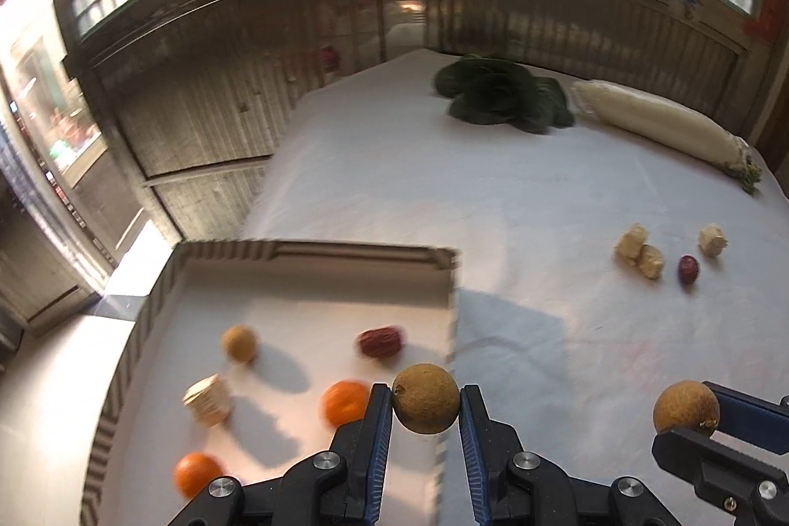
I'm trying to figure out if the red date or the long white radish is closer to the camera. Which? The red date.
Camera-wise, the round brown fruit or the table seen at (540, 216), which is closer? The round brown fruit.
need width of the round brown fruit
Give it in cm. Approx. 2.3 cm.
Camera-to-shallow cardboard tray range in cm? Approx. 18.5 cm.
